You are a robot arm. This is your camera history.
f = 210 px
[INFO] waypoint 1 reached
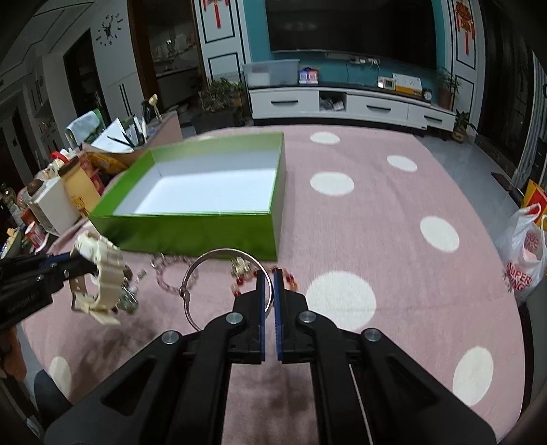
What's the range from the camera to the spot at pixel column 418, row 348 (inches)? The camera is 5.4 inches from the spot at pixel column 418, row 348.
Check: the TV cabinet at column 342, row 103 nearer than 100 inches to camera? yes
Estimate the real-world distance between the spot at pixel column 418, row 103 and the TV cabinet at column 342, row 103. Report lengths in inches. The distance is about 29.0 inches.
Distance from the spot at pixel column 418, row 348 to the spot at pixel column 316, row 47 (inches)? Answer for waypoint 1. roughly 83.6 inches
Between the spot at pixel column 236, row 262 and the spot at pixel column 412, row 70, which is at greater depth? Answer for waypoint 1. The farther one is the spot at pixel column 412, row 70.
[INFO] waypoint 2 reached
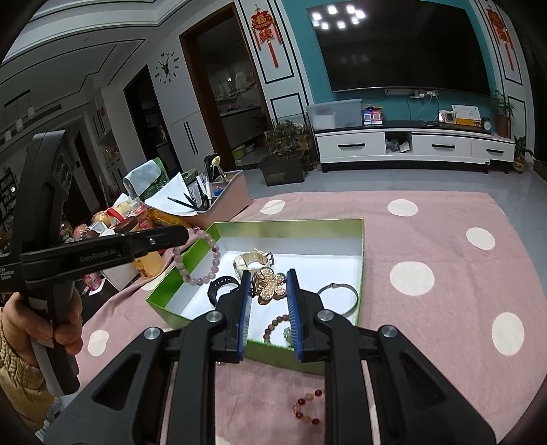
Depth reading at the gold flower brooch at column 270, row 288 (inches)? Maybe 4.7 inches.
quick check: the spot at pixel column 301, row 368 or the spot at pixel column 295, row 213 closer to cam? The spot at pixel column 301, row 368 sits closer.
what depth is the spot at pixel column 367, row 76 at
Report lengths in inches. About 54.2 inches.
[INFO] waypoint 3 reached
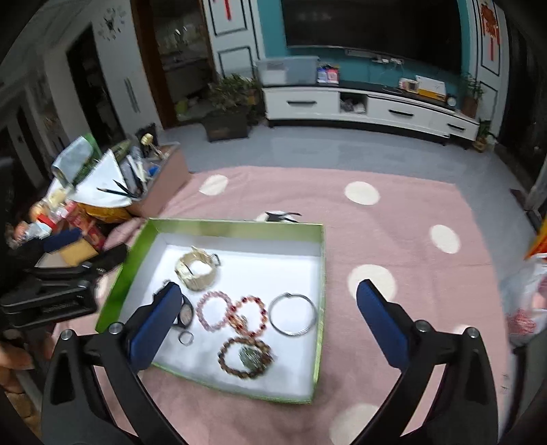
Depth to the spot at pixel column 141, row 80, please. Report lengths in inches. It's roughly 67.4 inches from the lens.
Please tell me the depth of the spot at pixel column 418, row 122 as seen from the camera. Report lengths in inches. Approximately 50.9 inches.
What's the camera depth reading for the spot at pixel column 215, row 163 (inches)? The spot at pixel column 215, row 163 sits about 56.4 inches away.
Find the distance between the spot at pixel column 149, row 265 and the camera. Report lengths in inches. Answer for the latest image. It's 12.0 inches away.
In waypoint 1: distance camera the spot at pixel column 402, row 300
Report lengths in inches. Approximately 7.0 inches.
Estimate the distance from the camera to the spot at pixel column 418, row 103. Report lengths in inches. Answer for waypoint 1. Approximately 51.8 inches.
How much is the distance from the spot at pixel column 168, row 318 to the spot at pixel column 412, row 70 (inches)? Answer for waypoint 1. 96.7 inches
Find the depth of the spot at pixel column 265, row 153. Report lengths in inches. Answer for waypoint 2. About 123.0 inches from the camera.
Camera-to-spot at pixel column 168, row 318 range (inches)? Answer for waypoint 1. Approximately 7.5 inches.
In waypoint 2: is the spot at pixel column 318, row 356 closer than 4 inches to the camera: yes
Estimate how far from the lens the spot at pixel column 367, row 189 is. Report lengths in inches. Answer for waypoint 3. 15.8 inches.
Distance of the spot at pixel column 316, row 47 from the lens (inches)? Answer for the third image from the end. It's roughly 54.2 inches from the lens.
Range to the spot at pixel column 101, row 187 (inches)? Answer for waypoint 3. 15.3 inches.
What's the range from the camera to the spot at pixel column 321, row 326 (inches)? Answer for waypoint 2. Approximately 2.8 inches.
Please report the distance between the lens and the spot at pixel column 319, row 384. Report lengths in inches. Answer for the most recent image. About 7.4 inches from the camera.
